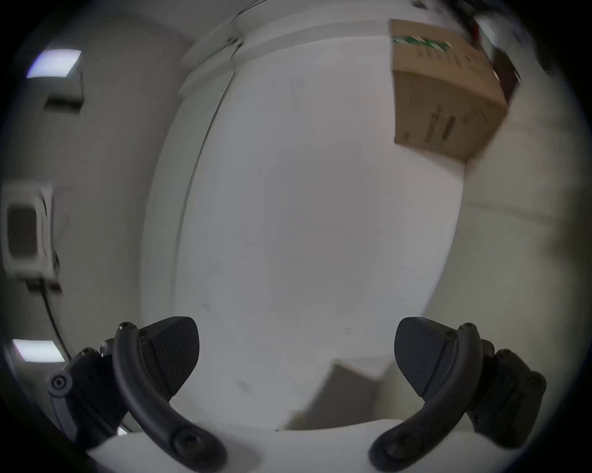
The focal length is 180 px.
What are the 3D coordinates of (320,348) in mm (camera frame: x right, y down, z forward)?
(184, 839, 1140)

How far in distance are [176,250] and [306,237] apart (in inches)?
78.74

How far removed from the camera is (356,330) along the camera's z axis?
3.370 ft

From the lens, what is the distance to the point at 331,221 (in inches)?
44.16

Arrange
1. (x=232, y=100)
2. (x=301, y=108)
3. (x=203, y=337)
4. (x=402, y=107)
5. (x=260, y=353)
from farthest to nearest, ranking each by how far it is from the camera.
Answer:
(x=203, y=337) > (x=232, y=100) > (x=260, y=353) > (x=301, y=108) > (x=402, y=107)

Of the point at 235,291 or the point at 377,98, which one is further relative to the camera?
the point at 235,291

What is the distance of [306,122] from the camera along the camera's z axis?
118.2 centimetres

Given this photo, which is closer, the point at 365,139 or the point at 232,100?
the point at 365,139

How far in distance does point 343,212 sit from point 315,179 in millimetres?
303

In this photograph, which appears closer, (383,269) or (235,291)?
(383,269)

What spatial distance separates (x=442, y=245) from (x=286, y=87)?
70.21 inches

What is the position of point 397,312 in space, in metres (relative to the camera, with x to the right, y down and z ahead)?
(0.628, 0.464, 0.907)

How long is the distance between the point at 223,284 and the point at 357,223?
4.493ft

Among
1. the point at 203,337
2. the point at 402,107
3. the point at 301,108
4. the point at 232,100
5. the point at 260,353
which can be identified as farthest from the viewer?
the point at 203,337

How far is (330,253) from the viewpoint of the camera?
1127 mm

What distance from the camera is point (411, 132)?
75.0cm

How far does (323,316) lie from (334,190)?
865 millimetres

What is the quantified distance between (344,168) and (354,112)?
45.6 cm

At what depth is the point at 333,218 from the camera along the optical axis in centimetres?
111.7

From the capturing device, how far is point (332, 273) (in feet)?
3.675

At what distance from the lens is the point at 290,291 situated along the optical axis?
49.83 inches

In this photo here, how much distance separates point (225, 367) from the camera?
1.657 metres

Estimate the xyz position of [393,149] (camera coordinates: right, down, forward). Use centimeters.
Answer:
(61.5, -55.9, 91.0)
